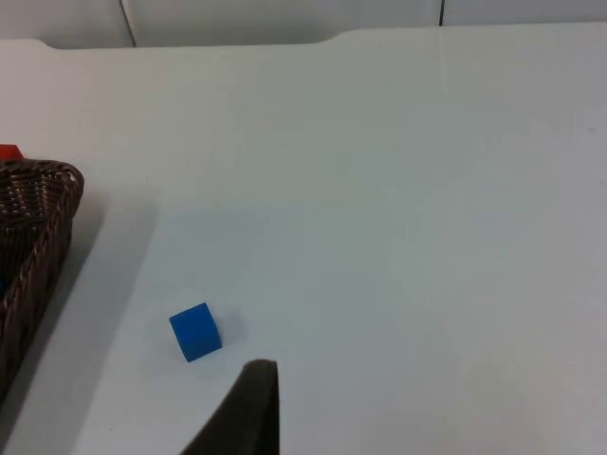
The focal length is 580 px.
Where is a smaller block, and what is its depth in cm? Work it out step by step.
Location: (196, 332)
Endpoints: (187, 310), (206, 354)
Apparent size = sqrt((206 - 187)**2 + (354 - 310)**2) = 48 px
Real size ~ 3.7 cm
Distance = focal length * real size / apparent size = 580 * 3.7 / 48 = 44.7 cm
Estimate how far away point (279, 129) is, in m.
0.615
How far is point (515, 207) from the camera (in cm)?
51.7
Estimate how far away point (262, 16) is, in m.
0.737
